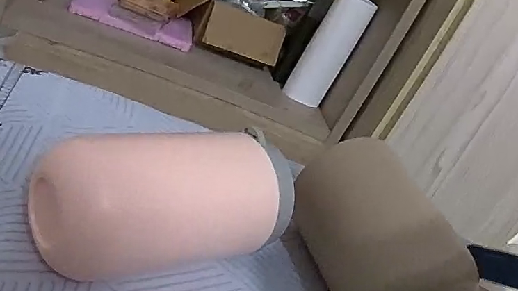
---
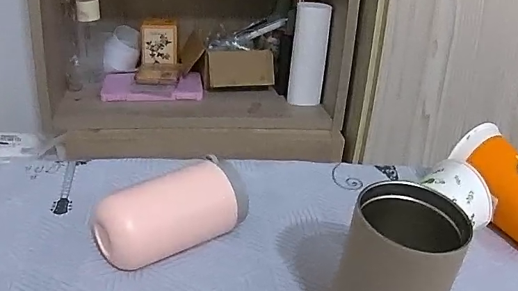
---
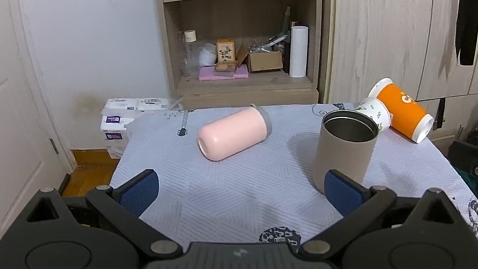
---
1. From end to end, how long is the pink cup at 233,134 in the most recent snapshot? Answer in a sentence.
In the real world, the longest dimension of the pink cup at 233,134 in the most recent snapshot is about 12.6 cm.
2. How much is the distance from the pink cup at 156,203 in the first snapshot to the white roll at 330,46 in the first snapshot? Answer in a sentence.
The real-world distance between the pink cup at 156,203 in the first snapshot and the white roll at 330,46 in the first snapshot is approximately 57.3 cm.
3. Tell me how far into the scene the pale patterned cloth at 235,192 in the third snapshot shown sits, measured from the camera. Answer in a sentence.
The camera is separated from the pale patterned cloth at 235,192 in the third snapshot shown by 36.3 cm.
